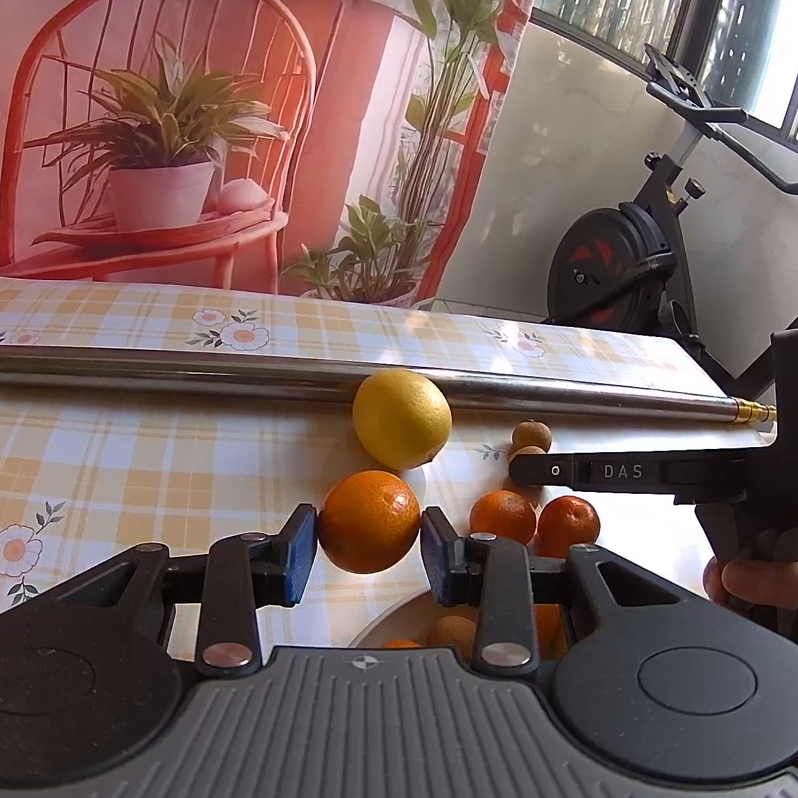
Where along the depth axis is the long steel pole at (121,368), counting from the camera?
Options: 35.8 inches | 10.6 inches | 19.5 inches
10.6 inches
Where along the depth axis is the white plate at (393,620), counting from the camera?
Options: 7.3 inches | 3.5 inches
7.3 inches
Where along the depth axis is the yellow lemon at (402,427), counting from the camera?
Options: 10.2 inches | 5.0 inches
10.2 inches
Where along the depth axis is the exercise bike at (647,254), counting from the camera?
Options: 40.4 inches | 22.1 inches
40.4 inches
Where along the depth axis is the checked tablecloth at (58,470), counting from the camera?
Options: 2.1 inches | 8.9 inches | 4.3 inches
8.9 inches
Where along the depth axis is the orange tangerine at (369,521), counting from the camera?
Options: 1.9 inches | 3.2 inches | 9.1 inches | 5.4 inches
5.4 inches
